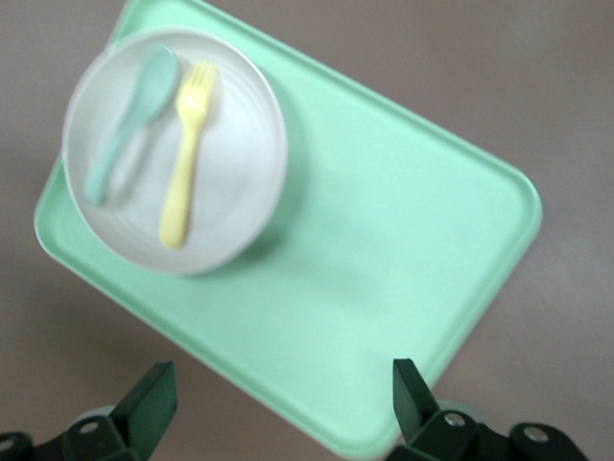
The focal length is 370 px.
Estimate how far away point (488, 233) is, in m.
0.284
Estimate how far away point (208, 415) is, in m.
0.340
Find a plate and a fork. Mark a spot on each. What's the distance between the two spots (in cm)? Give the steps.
Plate: at (242, 160), depth ≈ 31.2 cm
Fork: at (193, 98), depth ≈ 30.4 cm
Offset across the image ≈ 6.4 cm
Depth offset = 31.2 - 30.4 = 0.8 cm
Straight-line distance = √(offset across the image² + depth offset²) = √(6.4² + 0.8²) = 6.4 cm
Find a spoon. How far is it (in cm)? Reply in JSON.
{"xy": [158, 74], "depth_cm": 30.6}
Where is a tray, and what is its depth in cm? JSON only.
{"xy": [401, 226], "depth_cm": 29.6}
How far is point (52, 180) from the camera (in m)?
0.341
